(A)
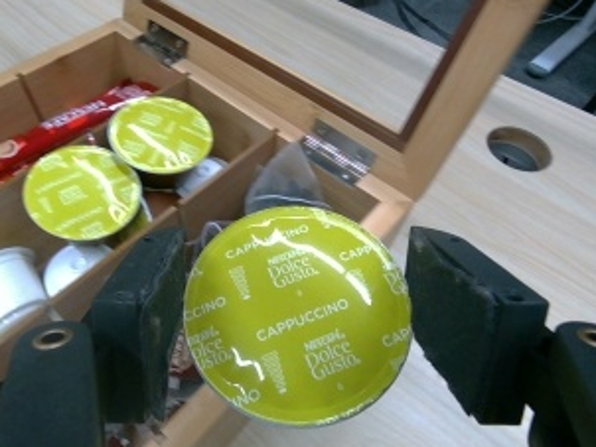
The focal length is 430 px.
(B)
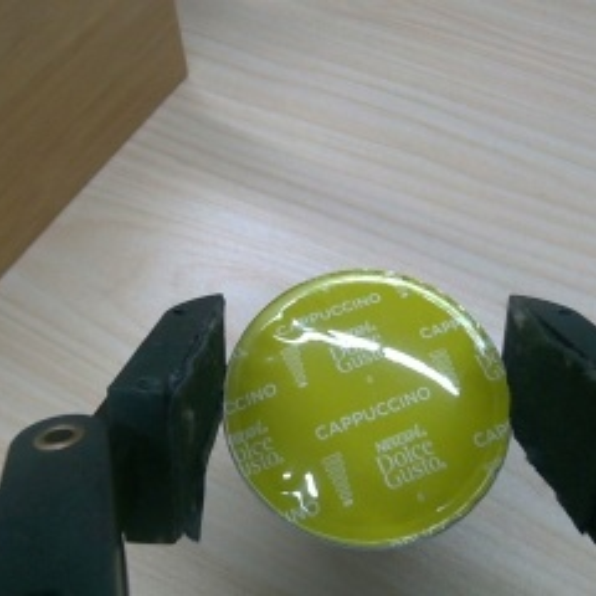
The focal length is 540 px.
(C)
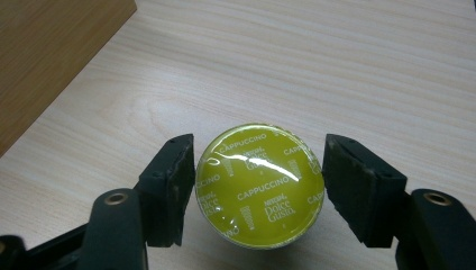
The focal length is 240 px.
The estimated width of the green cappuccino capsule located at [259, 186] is 45 millimeters.
